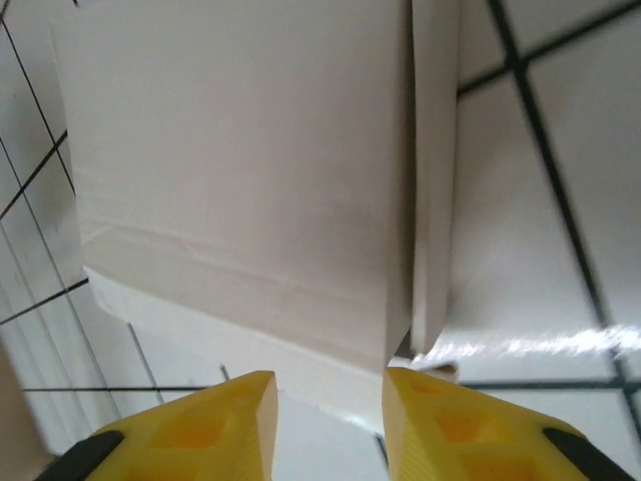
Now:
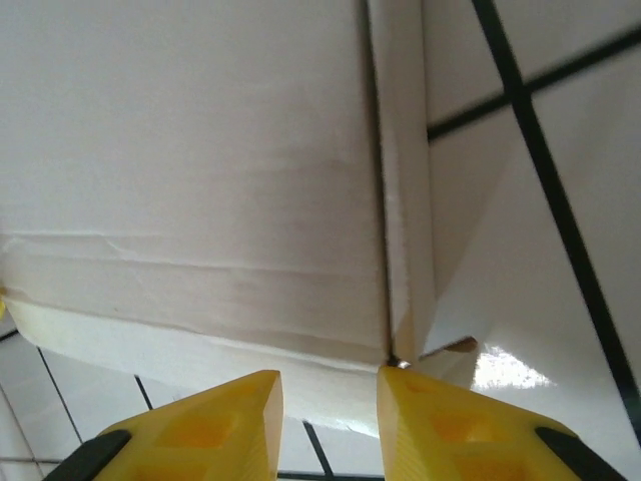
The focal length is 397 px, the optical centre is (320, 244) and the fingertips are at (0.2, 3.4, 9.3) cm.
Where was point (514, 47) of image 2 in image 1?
[514, 18]
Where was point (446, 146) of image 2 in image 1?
[467, 105]
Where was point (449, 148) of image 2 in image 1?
[469, 107]
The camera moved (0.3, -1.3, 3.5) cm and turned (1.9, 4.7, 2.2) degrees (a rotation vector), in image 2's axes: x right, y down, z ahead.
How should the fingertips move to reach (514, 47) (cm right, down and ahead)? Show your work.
Match in image 1: (514, 18)
Lens distortion: small
Without the rotation = (514, 18) rotated by (-1.9, -4.7, -2.2) degrees = (464, 36)
Shift in x = 464 - 514 = -50 px
Pixels from centre = 464 - 320 = 144 px
Depth = (focal length * move right - pixels from centre * move ahead) / shift = (397 * 0.3 - 144 * 3.5) / (-50) = (119.1 - 504) / (-50) = -384.9 / (-50) = 7.7 cm
Right of the camera = (x - centre x) * depth / focal length = (514 - 320) * 7.7 / 397 = 3.8 cm
Down from the camera = (y - centre y) * depth / focal length = (47 - 244) * 7.7 / 397 = -3.8 cm
Offset = (right, down, depth) - fingertips = (3.8, -3.8, 7.7) - (0.2, 3.4, 9.3) = (3.6, -7.2, -1.6) cm
Between the fingers? no
